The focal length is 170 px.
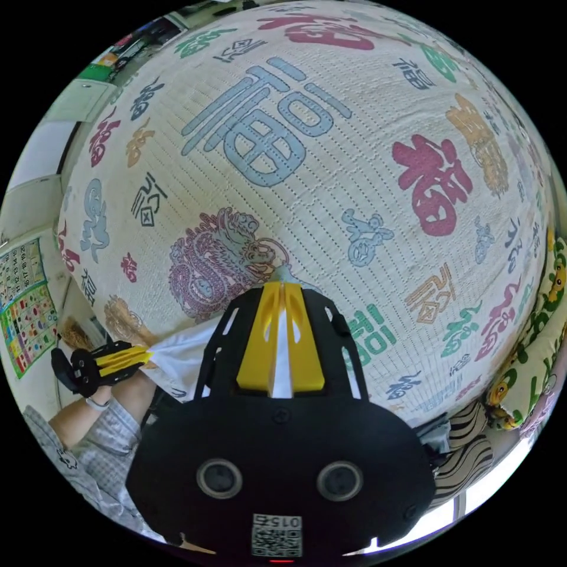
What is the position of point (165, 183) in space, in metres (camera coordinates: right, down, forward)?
(-0.134, -0.116, 0.134)

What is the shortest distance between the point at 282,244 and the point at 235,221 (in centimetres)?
5.0

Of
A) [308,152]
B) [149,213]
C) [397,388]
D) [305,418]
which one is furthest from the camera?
[397,388]

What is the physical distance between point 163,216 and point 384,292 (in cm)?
26.3

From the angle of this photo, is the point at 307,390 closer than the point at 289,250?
Yes

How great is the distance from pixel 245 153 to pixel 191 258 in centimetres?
12.3

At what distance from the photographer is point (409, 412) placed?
273 millimetres

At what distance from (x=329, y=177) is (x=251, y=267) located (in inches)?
4.48

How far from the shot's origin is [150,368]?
0.281 metres

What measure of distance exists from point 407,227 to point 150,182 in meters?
0.287

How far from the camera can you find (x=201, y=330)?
202 millimetres

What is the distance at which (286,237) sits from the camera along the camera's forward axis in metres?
0.151

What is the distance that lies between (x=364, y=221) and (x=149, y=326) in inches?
13.57

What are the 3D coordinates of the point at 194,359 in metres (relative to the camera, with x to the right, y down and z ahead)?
(-0.149, 0.118, 0.235)

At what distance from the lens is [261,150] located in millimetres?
119

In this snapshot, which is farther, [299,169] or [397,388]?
[397,388]

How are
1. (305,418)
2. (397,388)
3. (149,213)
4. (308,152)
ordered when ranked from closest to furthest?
1. (305,418)
2. (308,152)
3. (149,213)
4. (397,388)

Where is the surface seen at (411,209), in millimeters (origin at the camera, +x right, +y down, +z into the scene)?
(124, -77, 124)

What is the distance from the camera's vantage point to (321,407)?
4.6 centimetres

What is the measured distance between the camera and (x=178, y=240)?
0.161m

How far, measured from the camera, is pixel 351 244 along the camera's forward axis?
147 mm

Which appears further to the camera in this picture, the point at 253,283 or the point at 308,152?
the point at 253,283

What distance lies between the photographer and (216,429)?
38 millimetres
